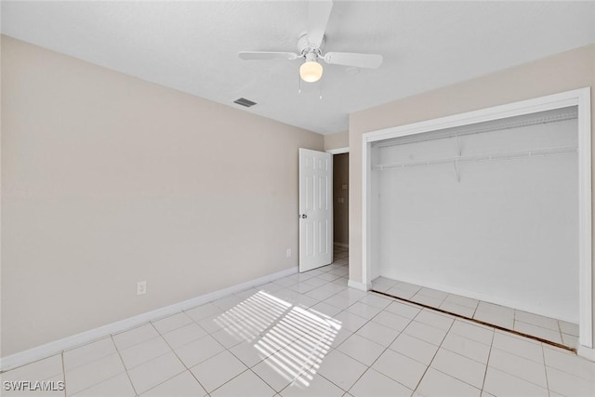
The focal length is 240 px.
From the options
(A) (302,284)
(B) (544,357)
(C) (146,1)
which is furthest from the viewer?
(A) (302,284)

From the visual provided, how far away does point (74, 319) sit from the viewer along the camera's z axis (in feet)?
6.93

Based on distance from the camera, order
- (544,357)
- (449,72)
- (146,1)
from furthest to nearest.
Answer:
(449,72), (544,357), (146,1)

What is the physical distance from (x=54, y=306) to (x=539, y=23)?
14.2 ft

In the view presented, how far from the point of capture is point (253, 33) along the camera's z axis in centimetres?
181

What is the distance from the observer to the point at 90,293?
7.20ft

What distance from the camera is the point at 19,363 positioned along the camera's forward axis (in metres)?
1.85

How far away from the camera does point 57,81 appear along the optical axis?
204 centimetres

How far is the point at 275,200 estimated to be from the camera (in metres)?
3.83

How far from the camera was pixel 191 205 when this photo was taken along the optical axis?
2.87 meters

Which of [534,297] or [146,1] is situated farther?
[534,297]

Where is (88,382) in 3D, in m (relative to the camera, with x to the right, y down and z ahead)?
(-1.46, 1.29, 1.70)

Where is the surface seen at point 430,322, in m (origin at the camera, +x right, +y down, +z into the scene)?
(1.38, 1.28, 2.51)

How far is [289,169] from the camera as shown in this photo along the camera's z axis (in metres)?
4.03

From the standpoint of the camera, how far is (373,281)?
145 inches

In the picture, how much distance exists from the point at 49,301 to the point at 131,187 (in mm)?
1123

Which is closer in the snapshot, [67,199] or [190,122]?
[67,199]

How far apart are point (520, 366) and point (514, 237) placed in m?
1.45

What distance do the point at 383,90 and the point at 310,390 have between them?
9.60 feet

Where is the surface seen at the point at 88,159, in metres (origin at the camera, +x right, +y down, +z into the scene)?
(-1.89, -0.35, 2.19)

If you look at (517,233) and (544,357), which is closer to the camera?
(544,357)

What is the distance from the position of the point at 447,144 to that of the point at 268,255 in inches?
116

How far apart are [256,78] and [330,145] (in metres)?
2.36
